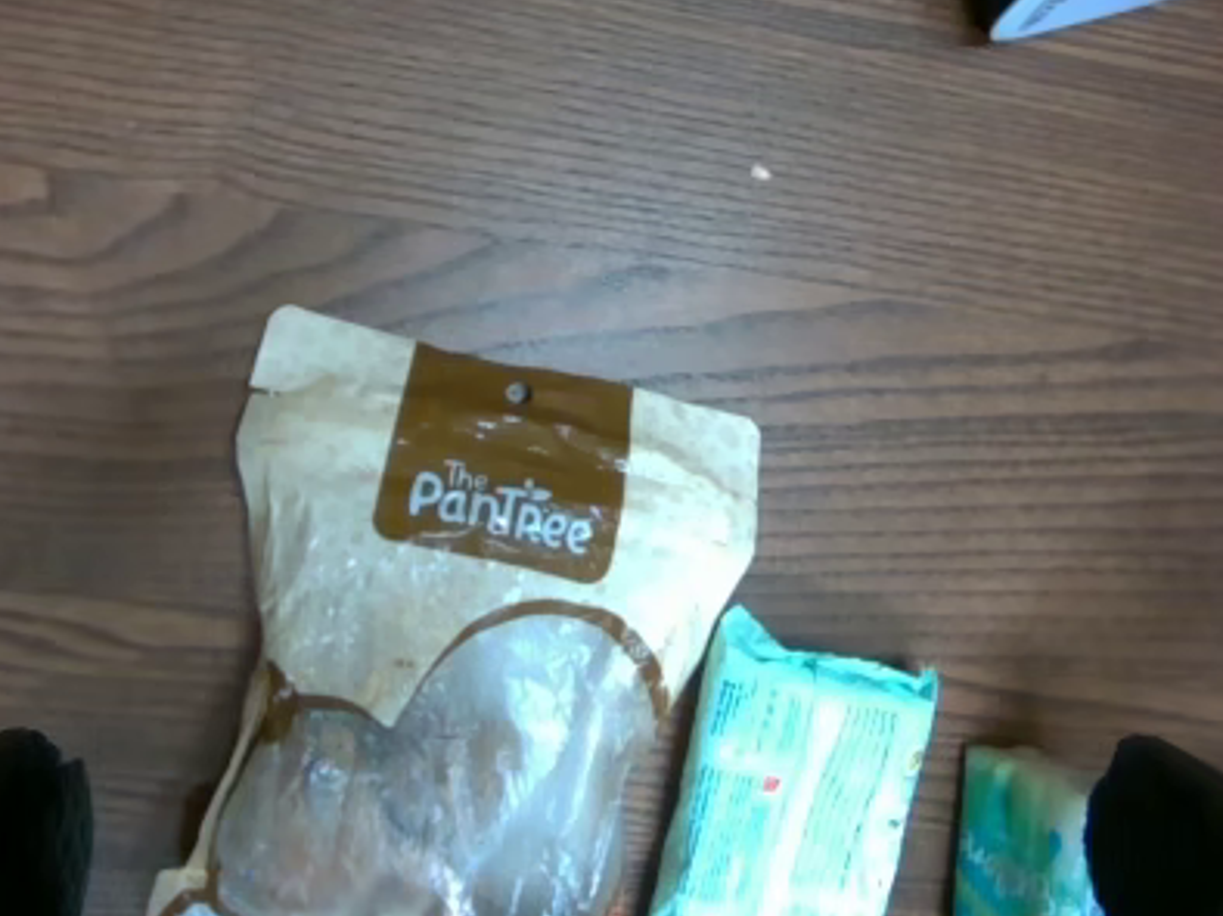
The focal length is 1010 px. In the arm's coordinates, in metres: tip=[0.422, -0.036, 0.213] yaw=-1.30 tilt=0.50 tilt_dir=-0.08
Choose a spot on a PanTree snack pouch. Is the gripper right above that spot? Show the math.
PanTree snack pouch: at (507, 510)
Where the gripper would land: (427, 565)
Gap right in the picture: about 0.023 m
Gap up in the picture: about 0.014 m
Picture right, in the arm's axes = (cos(yaw), sin(yaw)) = (cos(-1.30), sin(-1.30)) = (0.267, -0.964)
Picture up, in the arm's axes = (-sin(yaw), cos(yaw)) = (0.964, 0.267)
Move = gap right * picture right + gap up * picture up = 0.023 * (0.267, -0.964) + 0.014 * (0.964, 0.267) = (0.020, -0.018) m
New position = tip + move = (0.422, -0.036) + (0.020, -0.018) = (0.442, -0.054) m
Distance to move = sqrt(0.020^2 + (-0.018)^2) = 0.027 m
Lined up (within 0.02 m)? 0.027 >= 0.02, so no
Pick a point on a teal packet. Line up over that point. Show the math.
Teal packet: at (811, 734)
Where the gripper would land: (427, 565)
Gap right in the picture: about 0.116 m
Gap up in the picture: about -0.053 m
Picture right, in the arm's axes = (cos(yaw), sin(yaw)) = (cos(-1.30), sin(-1.30)) = (0.267, -0.964)
Picture up, in the arm's axes = (-sin(yaw), cos(yaw)) = (0.964, 0.267)
Move = gap right * picture right + gap up * picture up = 0.116 * (0.267, -0.964) + (-0.053) * (0.964, 0.267) = (-0.020, -0.126) m
New position = tip + move = (0.422, -0.036) + (-0.020, -0.126) = (0.402, -0.162) m
Distance to move = sqrt((-0.020)^2 + (-0.126)^2) = 0.128 m
Already lined up (within 0.02 m)? 0.128 >= 0.02, so no
